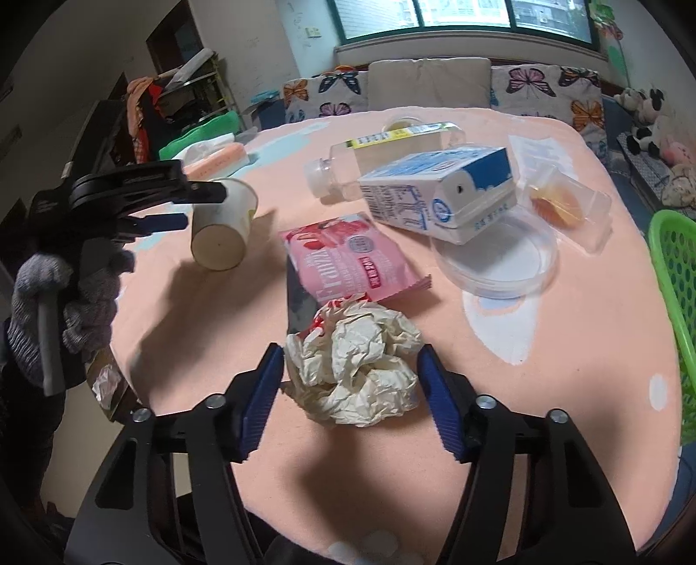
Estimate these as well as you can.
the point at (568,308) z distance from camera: 129 mm.
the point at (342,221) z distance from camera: 205 mm.
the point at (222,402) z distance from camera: 71 mm.
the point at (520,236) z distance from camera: 182 mm.
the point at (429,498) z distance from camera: 87 mm.
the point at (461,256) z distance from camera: 183 mm.
